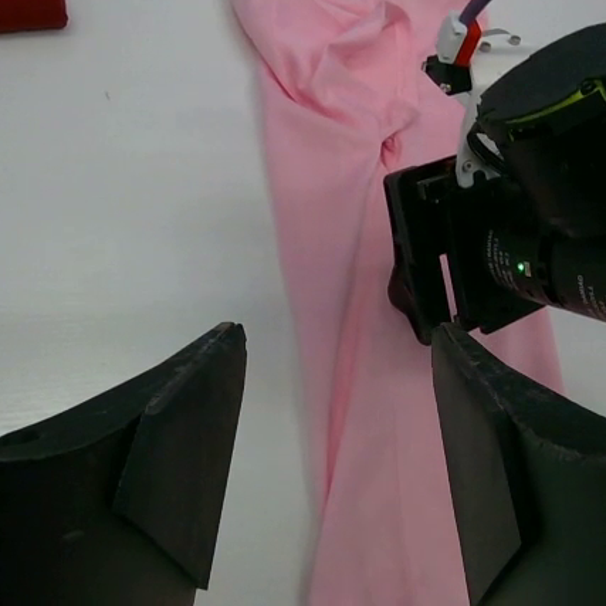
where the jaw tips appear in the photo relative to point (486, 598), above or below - Above.
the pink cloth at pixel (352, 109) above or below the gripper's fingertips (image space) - Above.
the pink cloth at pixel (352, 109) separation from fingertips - 337 mm.
